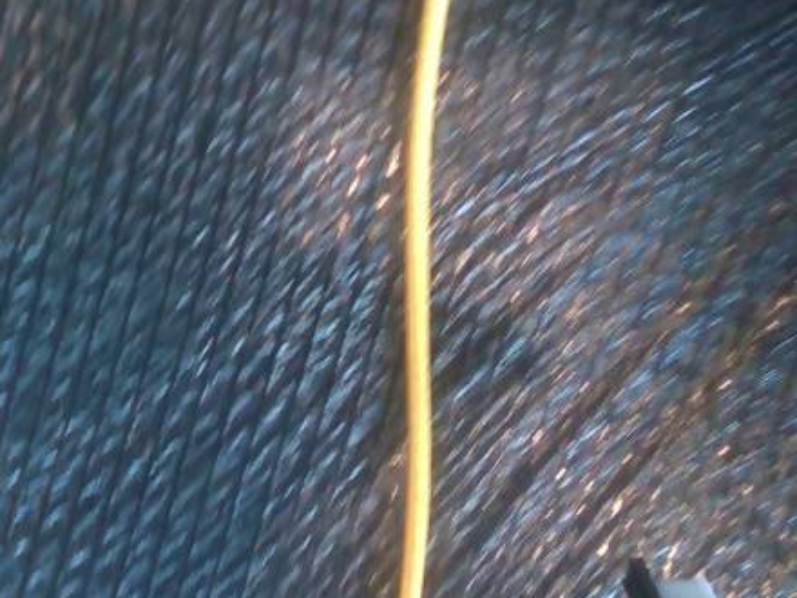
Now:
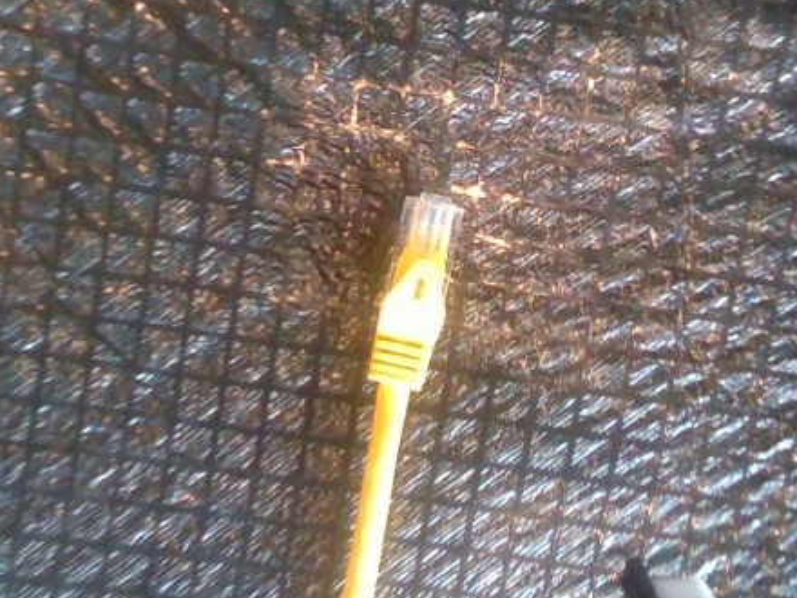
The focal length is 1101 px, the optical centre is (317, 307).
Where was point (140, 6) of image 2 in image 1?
out of view
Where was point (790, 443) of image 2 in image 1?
out of view
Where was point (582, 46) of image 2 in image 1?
out of view
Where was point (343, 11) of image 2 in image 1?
out of view
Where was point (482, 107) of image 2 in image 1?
out of view
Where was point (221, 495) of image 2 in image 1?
out of view
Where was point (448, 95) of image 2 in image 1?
out of view
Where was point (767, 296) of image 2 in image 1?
out of view
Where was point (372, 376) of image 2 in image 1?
out of view
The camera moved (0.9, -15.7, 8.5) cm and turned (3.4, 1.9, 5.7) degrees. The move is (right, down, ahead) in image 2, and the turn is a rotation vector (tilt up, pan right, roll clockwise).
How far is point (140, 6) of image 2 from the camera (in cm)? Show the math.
In image 1: out of view, so can't triangulate
Estimated depth ≈ 21.1 cm
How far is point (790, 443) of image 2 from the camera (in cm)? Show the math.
In image 1: out of view, so can't triangulate
Estimated depth ≈ 22.7 cm
